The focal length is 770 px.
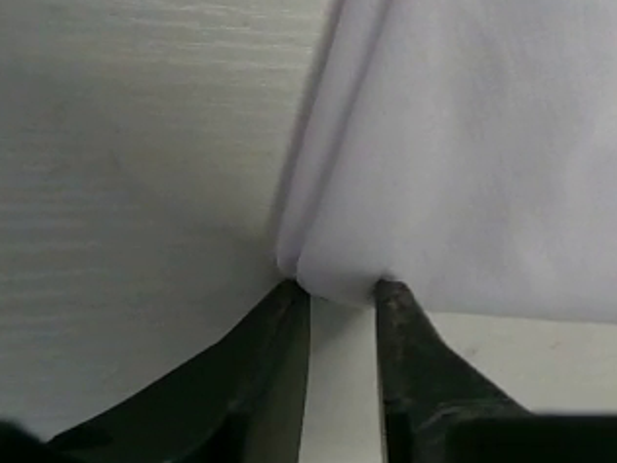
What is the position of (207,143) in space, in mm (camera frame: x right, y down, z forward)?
(-16, -14, 127)

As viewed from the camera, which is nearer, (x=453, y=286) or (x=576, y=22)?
(x=576, y=22)

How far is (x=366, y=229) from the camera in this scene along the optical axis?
142mm

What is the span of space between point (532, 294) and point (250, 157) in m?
0.069

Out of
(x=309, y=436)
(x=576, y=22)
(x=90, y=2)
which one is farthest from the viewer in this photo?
(x=309, y=436)

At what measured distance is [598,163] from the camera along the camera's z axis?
0.483ft

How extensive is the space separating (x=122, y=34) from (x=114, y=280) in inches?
1.74

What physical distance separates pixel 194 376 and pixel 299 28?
57mm

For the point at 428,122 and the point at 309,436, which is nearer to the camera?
the point at 428,122

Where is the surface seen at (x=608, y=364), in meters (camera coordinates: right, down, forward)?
(0.080, 0.036, 0.200)

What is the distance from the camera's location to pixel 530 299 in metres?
0.161

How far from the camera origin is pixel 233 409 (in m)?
0.085

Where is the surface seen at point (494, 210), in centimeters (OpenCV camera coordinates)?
(3.6, -0.4, 14.5)

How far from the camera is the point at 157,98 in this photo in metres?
0.121

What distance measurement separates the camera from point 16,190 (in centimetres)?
12.2

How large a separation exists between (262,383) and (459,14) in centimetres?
6.9

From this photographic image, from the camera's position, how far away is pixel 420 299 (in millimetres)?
155

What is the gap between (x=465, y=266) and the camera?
0.151 m

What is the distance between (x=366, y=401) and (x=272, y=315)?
6.3 cm

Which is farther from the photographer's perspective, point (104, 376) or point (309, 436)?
point (309, 436)

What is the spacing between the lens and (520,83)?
13.3 centimetres

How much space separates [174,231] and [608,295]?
97 millimetres

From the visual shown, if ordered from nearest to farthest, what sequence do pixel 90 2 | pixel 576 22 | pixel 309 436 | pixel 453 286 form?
pixel 90 2 < pixel 576 22 < pixel 453 286 < pixel 309 436
